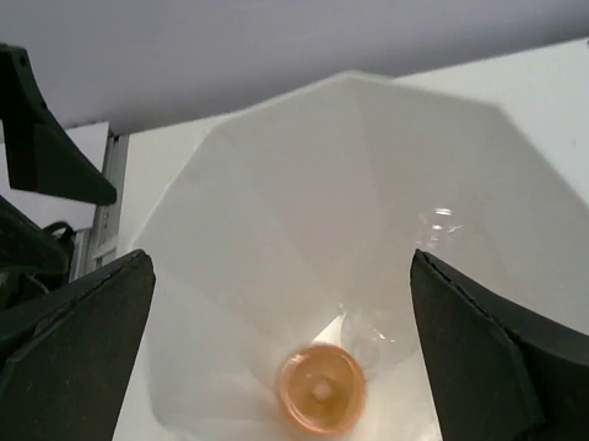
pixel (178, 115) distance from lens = 73cm
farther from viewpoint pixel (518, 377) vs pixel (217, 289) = pixel (217, 289)
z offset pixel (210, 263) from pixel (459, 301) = 20cm
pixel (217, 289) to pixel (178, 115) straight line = 48cm
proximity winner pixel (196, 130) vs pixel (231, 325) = pixel (231, 325)
